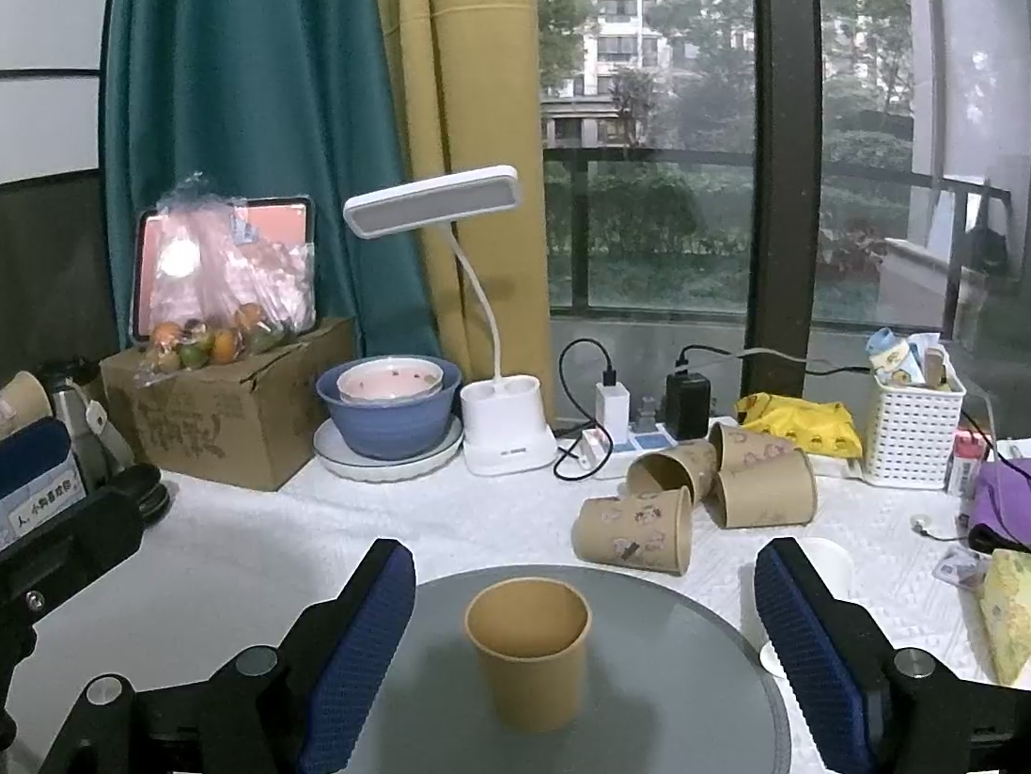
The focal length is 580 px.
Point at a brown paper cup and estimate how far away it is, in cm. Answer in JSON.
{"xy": [526, 626], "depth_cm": 33.2}
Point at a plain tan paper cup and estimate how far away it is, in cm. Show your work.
Pixel: (777, 490)
Opposite edges: (763, 460), (768, 526)
Apparent size = sqrt((768 - 763)**2 + (526 - 460)**2) = 66 px
True size ~ 6.0 cm
Distance from the camera = focal length * true size / apparent size = 580 * 6.0 / 66 = 52.7 cm
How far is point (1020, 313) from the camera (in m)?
0.69
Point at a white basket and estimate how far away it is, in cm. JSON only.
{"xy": [913, 422], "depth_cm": 53.2}
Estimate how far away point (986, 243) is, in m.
0.66
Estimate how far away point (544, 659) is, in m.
0.27
